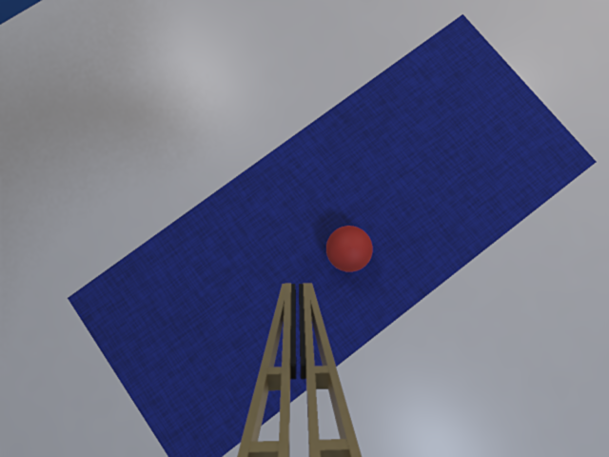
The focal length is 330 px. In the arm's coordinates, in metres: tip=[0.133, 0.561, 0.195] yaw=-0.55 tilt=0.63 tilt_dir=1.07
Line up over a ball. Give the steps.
Ball: pixel (349, 248)
Where the gripper would land if lowered vertically: (304, 276)
Error right in the picture ≈ 0.040 m
Error up in the picture ≈ 0.025 m
Picture right, in the arm's axes = (cos(yaw), sin(yaw)) = (cos(-0.55), sin(-0.55)) = (0.853, -0.523)
Picture up, in the arm's axes = (-sin(yaw), cos(yaw)) = (0.523, 0.853)
Move = error right · picture right + error up · picture up = 0.040 · (0.853, -0.523) + 0.025 · (0.523, 0.853) = (0.047, 0.000) m
New position = tip + move = (0.133, 0.561) + (0.047, 0.000) = (0.180, 0.561) m
Distance to move = √(0.047² + 0.000²) = 0.047 m
Lined up to begin with (within 0.02 m)? 0.047 ≥ 0.02, so no
